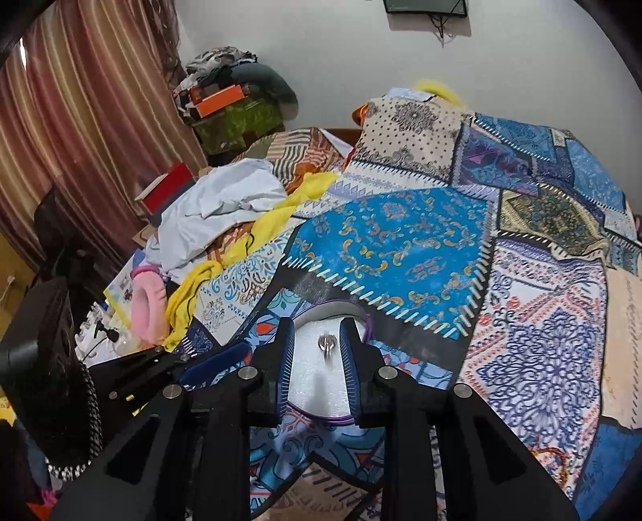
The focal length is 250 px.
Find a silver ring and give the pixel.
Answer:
(327, 345)

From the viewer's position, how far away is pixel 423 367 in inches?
7.22

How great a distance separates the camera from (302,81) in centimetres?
125.8

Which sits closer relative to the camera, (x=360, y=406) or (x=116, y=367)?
(x=360, y=406)

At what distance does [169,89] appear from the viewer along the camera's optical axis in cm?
117.6

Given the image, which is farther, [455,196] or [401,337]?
[455,196]

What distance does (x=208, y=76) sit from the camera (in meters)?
1.05

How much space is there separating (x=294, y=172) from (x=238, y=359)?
2.609 ft

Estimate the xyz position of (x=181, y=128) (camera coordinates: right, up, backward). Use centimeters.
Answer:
(-89.1, 92.6, -132.7)

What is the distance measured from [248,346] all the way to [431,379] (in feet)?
0.49

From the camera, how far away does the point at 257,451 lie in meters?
0.16

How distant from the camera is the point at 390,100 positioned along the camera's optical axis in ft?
1.54

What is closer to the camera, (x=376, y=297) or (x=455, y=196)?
(x=376, y=297)

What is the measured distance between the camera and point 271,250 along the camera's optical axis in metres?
0.30

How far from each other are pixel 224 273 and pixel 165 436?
291 millimetres

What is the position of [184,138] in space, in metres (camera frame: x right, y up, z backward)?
(-0.877, 0.865, -1.369)

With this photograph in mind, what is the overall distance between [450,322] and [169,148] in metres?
1.79

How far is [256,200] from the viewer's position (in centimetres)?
67.6
